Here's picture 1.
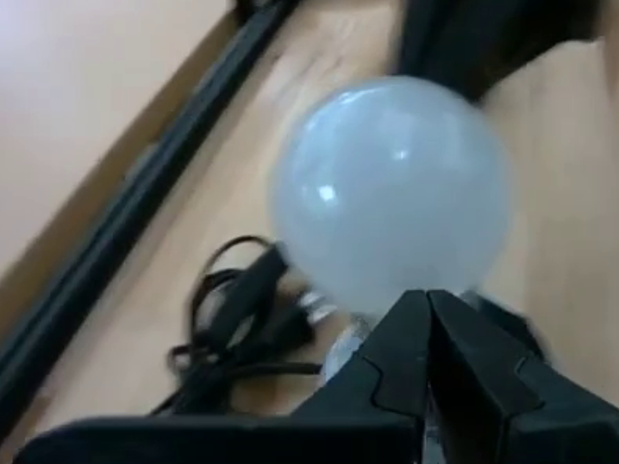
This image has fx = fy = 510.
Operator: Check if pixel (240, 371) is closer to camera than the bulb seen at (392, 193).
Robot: no
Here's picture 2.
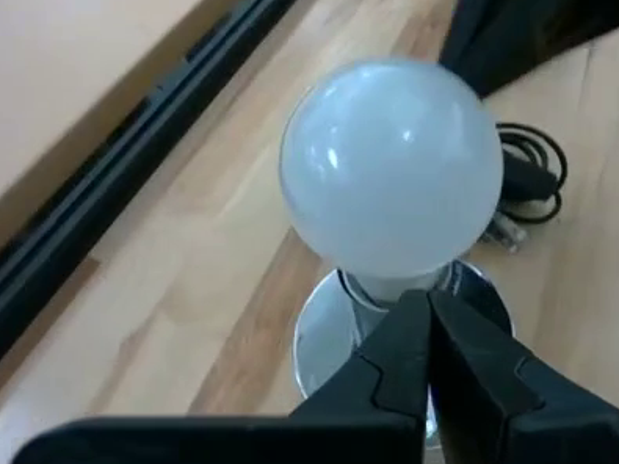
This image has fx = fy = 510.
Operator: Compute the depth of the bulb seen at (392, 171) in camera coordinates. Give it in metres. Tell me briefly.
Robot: The estimated depth of the bulb seen at (392, 171) from the camera is 0.112 metres.
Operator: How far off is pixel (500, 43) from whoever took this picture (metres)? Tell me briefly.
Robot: Relative to the camera, pixel (500, 43) sits at a depth of 0.151 metres.
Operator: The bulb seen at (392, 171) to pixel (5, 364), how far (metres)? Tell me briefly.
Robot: The bulb seen at (392, 171) and pixel (5, 364) are 0.241 metres apart.
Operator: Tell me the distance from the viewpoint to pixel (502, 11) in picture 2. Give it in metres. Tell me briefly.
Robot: The camera is separated from pixel (502, 11) in picture 2 by 0.149 metres.
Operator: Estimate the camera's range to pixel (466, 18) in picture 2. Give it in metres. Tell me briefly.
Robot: Pixel (466, 18) in picture 2 is at a depth of 0.156 metres.
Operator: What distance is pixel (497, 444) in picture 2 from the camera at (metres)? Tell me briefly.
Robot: Measured from the camera, pixel (497, 444) in picture 2 is 0.060 metres away.
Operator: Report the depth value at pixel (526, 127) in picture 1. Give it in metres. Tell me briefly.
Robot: Measured from the camera, pixel (526, 127) in picture 1 is 0.306 metres away.
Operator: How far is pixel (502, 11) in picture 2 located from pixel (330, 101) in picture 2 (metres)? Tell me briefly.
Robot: The Euclidean distance from pixel (502, 11) in picture 2 to pixel (330, 101) in picture 2 measures 0.072 metres.
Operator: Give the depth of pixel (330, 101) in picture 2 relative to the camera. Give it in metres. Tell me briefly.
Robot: Relative to the camera, pixel (330, 101) in picture 2 sits at a depth of 0.120 metres.
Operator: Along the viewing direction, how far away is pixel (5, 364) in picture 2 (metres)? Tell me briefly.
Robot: In camera coordinates, pixel (5, 364) in picture 2 has a depth of 0.270 metres.
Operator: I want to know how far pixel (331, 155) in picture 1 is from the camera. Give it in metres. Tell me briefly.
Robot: Pixel (331, 155) in picture 1 lies at roughly 0.124 metres from the camera.
